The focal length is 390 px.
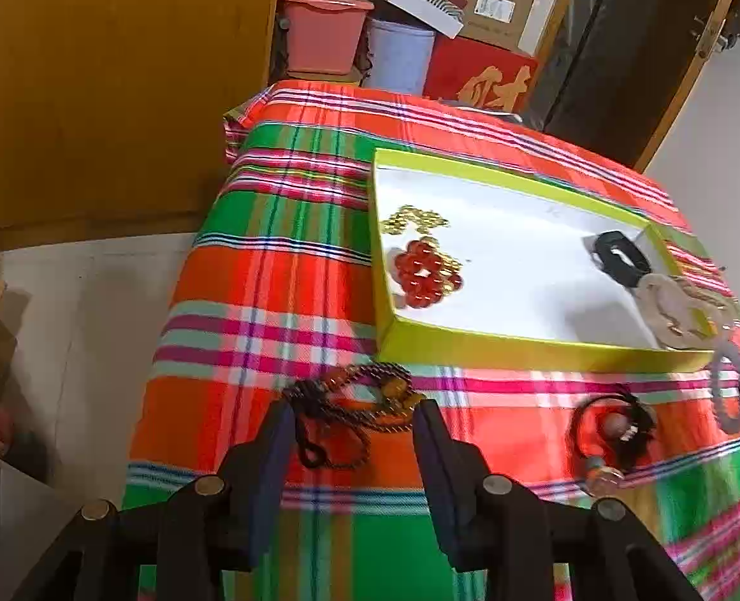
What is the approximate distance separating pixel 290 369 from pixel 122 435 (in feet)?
1.968

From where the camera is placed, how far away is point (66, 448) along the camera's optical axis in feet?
1.686

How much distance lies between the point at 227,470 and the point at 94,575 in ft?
0.138

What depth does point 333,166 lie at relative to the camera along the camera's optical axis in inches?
11.31

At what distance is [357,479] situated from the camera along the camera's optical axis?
0.493 feet

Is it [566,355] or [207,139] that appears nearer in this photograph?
[566,355]

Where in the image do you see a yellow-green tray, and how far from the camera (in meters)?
[521,350], 0.183 meters

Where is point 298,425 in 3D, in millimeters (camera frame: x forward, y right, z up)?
(159, -30, -53)

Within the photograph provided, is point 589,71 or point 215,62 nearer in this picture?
point 215,62

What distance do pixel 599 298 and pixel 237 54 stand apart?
66.7cm

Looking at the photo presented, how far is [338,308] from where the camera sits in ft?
0.667

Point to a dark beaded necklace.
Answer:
[355,398]

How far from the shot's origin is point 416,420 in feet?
0.368

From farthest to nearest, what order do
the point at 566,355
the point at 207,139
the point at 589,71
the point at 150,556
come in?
the point at 589,71, the point at 207,139, the point at 566,355, the point at 150,556

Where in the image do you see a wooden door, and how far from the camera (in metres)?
[106,41], 0.450 metres

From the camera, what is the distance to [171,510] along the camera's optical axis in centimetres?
6.5

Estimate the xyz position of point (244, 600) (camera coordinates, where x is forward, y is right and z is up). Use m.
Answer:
(0.108, -0.046, -0.111)

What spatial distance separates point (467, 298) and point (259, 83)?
62.6 cm

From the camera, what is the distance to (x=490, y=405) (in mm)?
186

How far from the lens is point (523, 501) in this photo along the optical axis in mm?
70

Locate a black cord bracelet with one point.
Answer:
(613, 427)
